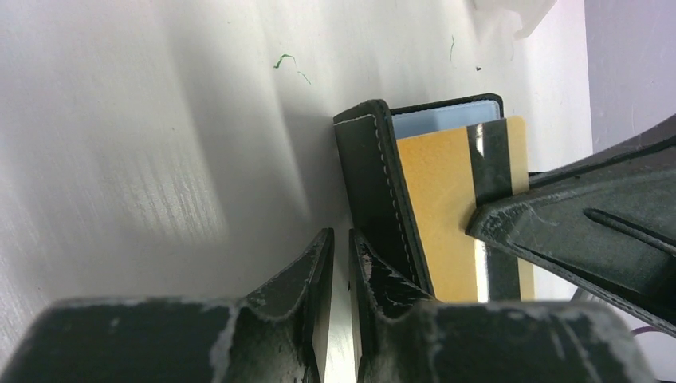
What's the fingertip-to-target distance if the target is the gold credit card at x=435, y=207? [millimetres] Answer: 49 mm
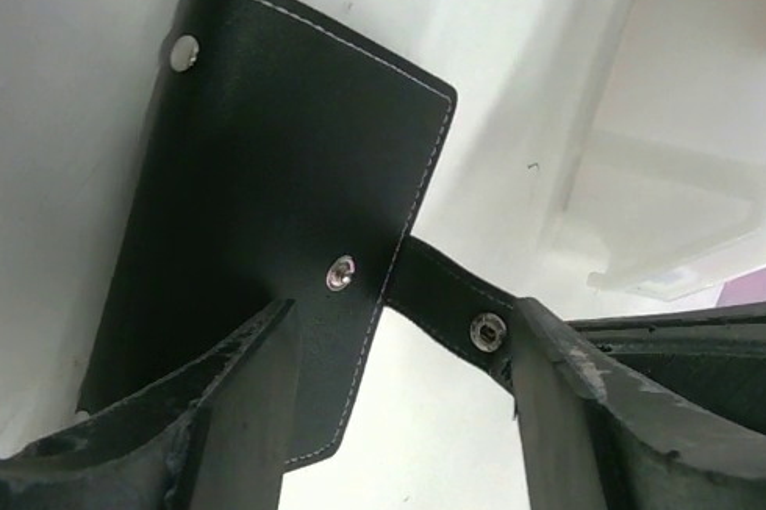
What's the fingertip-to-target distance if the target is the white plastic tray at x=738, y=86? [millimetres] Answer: 184 mm
